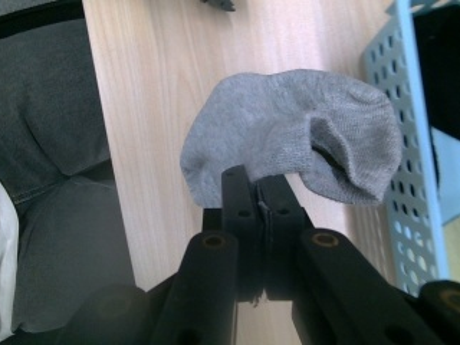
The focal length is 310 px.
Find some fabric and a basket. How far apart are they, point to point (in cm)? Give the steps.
Fabric: at (20, 84), depth: about 34.7 cm
Basket: at (424, 204), depth: about 16.9 cm
Offset in the image plane: about 35.5 cm
Depth offset = 34.7 - 16.9 = 17.8 cm
Straight-line distance = sqrt(offset in the image plane^2 + depth offset^2) = sqrt(35.5^2 + 17.8^2) = 39.7 cm
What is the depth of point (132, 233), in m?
0.266
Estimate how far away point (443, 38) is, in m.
0.223
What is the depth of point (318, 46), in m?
0.241
